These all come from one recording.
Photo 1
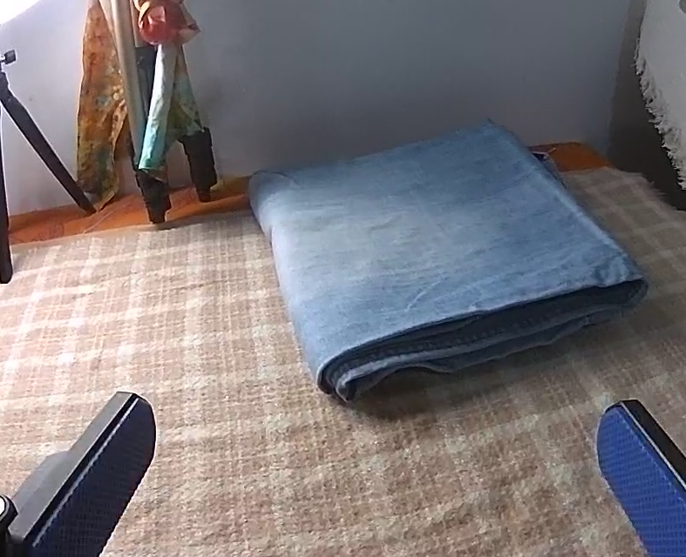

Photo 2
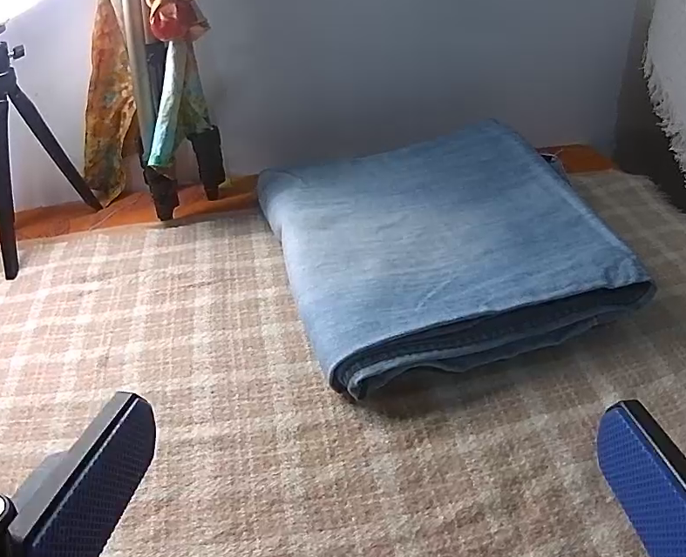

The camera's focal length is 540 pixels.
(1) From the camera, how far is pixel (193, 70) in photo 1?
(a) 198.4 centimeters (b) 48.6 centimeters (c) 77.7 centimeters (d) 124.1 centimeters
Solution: b
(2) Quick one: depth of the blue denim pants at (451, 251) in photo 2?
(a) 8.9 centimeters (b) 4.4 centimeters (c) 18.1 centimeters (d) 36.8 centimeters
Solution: d
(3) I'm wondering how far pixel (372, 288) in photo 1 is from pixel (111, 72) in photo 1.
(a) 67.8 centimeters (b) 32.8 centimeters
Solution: b
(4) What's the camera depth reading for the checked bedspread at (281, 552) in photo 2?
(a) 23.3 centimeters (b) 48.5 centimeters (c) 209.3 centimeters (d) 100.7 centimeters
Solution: a
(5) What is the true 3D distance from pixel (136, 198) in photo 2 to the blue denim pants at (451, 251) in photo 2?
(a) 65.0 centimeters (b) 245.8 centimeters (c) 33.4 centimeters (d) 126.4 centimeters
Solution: c
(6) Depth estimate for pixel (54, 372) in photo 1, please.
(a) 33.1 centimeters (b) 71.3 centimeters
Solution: a
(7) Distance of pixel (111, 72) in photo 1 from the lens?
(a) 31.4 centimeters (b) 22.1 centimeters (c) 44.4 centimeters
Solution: c
